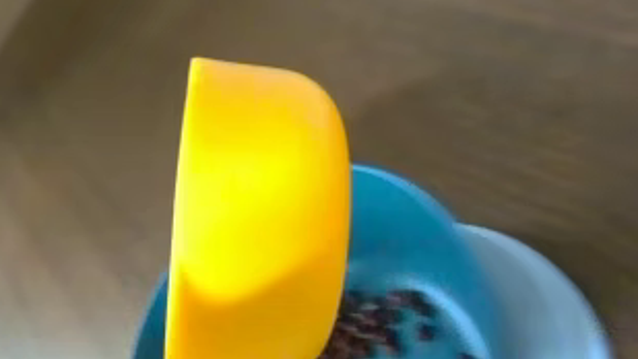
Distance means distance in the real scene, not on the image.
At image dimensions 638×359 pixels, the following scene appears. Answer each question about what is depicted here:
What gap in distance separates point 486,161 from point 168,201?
0.242 meters

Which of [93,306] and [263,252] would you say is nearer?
[263,252]

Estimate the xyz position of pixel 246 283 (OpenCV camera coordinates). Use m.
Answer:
(-0.011, 0.016, 0.103)

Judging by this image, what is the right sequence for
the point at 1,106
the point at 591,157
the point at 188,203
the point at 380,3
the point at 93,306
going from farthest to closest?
the point at 1,106 → the point at 93,306 → the point at 380,3 → the point at 591,157 → the point at 188,203

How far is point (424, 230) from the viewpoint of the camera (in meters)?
0.278

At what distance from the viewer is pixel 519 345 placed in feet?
0.873

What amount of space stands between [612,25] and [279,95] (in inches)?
11.40

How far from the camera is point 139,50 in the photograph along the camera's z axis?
2.083ft

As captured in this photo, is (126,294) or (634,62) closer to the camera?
(634,62)

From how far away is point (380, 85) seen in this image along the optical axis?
0.430 metres

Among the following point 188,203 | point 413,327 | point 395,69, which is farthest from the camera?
point 395,69

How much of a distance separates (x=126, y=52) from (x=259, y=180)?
23.02 inches

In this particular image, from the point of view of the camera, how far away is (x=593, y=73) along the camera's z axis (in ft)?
1.159

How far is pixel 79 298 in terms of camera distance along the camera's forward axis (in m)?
0.512

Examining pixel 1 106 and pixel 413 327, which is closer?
pixel 413 327

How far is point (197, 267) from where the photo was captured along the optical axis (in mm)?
100

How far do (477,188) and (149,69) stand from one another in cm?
35.8

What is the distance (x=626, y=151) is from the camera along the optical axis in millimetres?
328

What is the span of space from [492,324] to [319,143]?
183 mm

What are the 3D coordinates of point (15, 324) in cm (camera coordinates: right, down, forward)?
(-26.5, 12.9, 55.1)

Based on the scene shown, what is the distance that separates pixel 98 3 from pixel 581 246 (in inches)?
24.00

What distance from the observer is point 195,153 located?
4.08 inches

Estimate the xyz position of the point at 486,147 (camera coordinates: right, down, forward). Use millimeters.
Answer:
(83, -16, 367)
